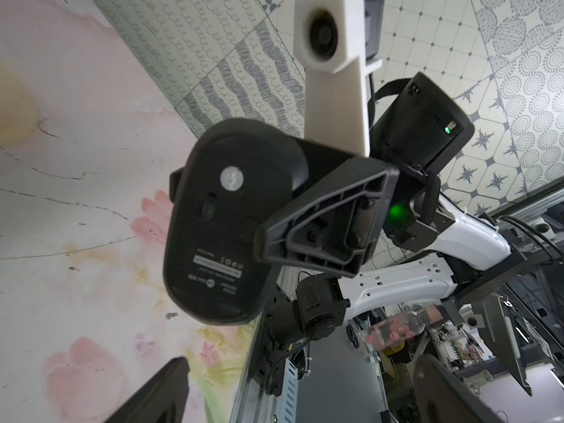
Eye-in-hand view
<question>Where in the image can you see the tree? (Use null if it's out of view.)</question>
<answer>null</answer>
